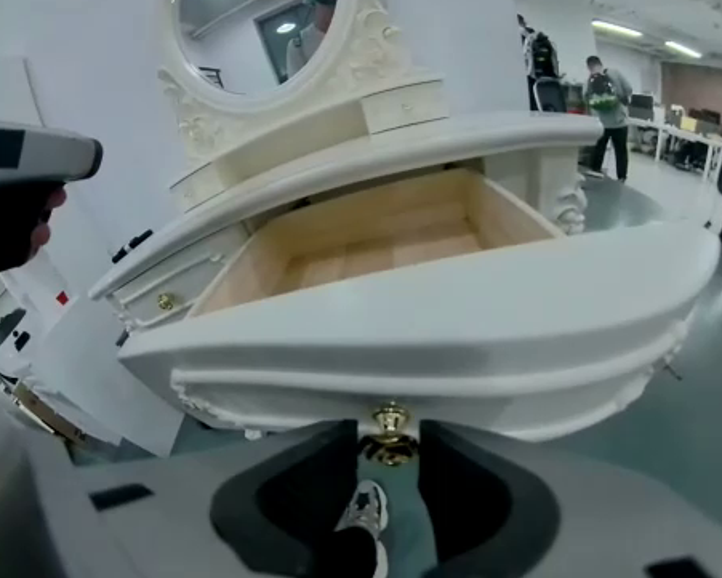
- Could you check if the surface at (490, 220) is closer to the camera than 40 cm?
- yes
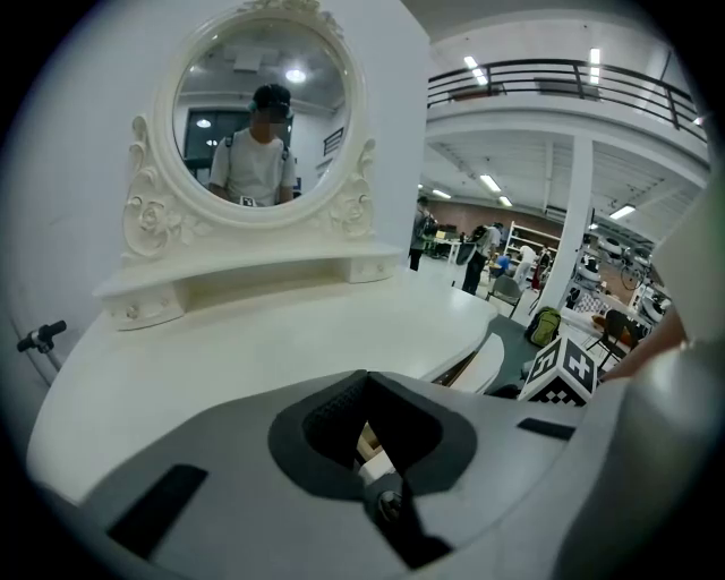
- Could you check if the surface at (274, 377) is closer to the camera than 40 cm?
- yes
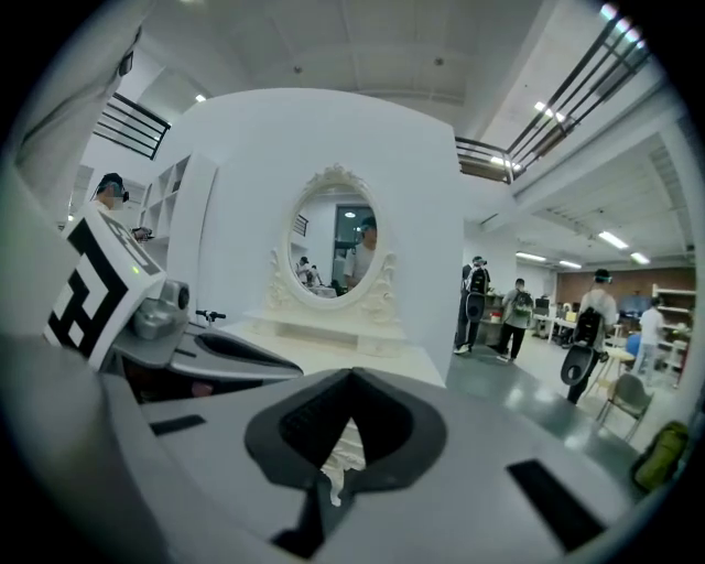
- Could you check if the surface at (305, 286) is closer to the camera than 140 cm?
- yes
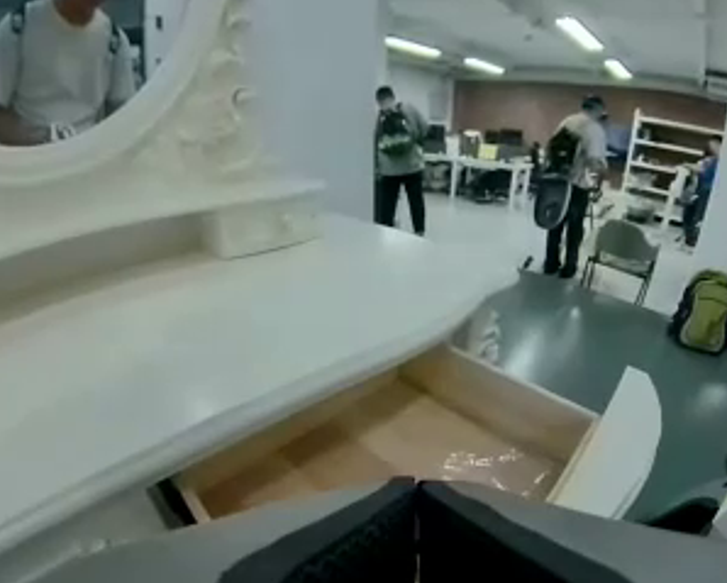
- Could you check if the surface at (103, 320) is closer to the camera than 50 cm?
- yes
